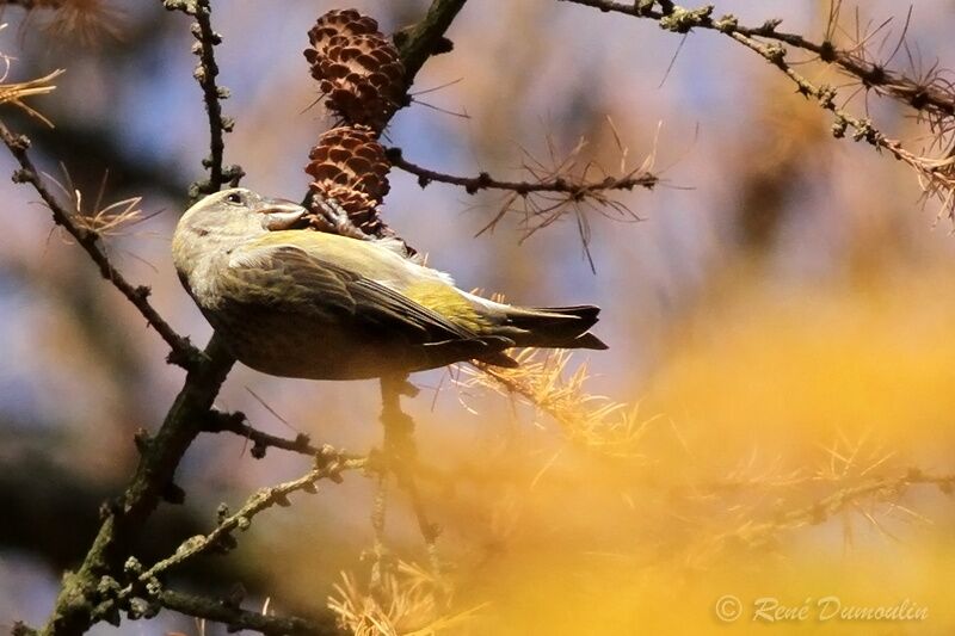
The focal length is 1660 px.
Q: Tell me if the perched bird at x=344, y=298 is nearer to the camera than 1100 mm. (Y/N)
A: Y.
Q: Tell me if pixel x=528, y=476 is nearer to the camera than 300 mm. (Y/N)
A: N.
Q: Tell me if the brown pine cone at x=356, y=68 is nearer to the camera than 820 mm. (Y/N)
A: Y.
Q: Tell me if the bare twig at x=524, y=186 is nearer to the camera than 1100 mm. (Y/N)
A: Y.
Q: Tell me if pixel x=504, y=454 is nearer to the camera than 1000 mm. (Y/N)
A: Y.
Q: Tell me if pixel x=788, y=420 is nearer to the camera than 200 mm. (Y/N)
A: N.
Q: Measure the straight-line distance from the bare twig at x=524, y=186 to the brown pine cone at x=356, y=68. [mm]
A: 65 mm.
